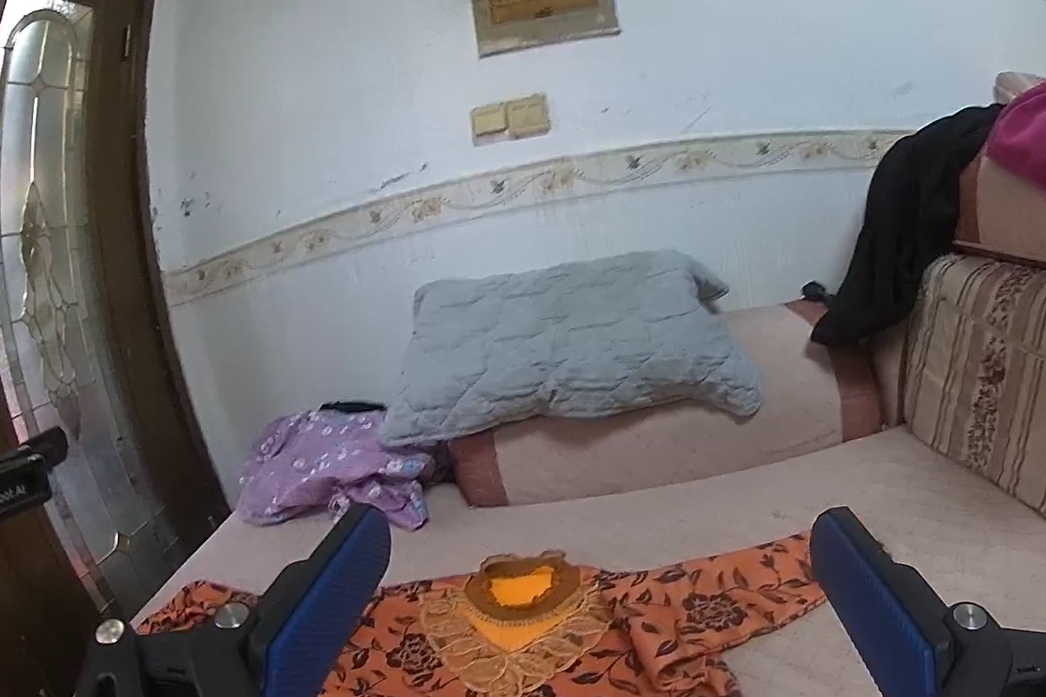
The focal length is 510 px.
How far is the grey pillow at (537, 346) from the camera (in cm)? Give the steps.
True size ≈ 56.7 cm
Edge pixels: (404, 357), (727, 331)
Size in the image = √((727 - 404)² + (357 - 331)²) = 324 px
Depth = focal length · true size / size in the image = 510 · 56.7 / 324 = 89.2 cm
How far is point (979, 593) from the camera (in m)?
0.397
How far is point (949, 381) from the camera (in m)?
0.679
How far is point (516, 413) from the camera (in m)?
0.806
